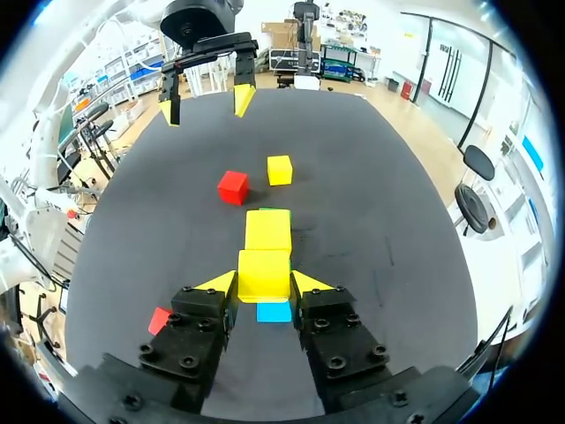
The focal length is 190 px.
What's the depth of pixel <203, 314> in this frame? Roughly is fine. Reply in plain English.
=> The estimated depth of pixel <203, 314> from the camera is 6 cm.
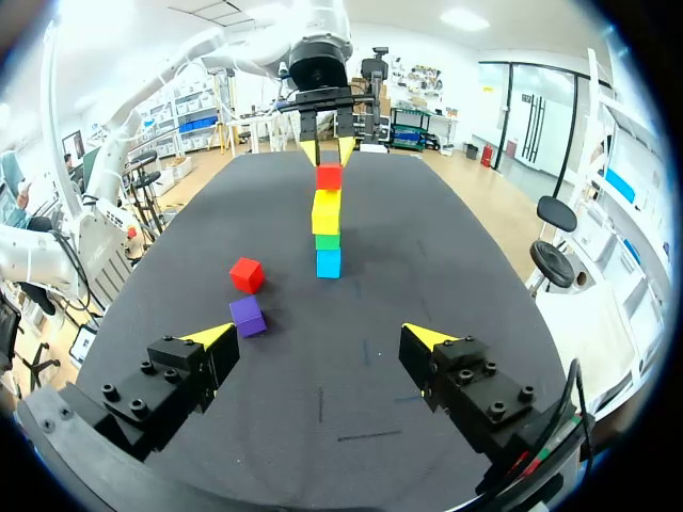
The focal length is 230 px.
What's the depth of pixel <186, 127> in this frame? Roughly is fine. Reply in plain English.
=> The estimated depth of pixel <186, 127> from the camera is 334 cm.
